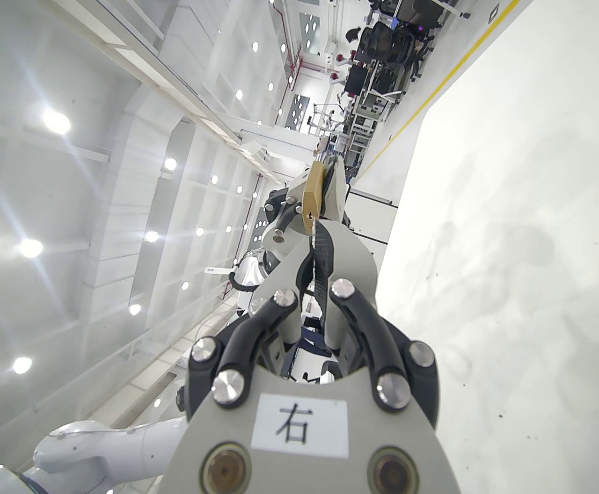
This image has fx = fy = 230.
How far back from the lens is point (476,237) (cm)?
About 24.7 cm
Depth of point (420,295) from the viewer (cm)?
About 32.7 cm
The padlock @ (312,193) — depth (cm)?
About 15.5 cm
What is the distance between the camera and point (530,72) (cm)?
About 21.6 cm
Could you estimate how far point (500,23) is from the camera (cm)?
About 151.1 cm
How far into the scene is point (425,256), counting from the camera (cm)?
About 34.4 cm
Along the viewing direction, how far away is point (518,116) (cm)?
About 22.4 cm
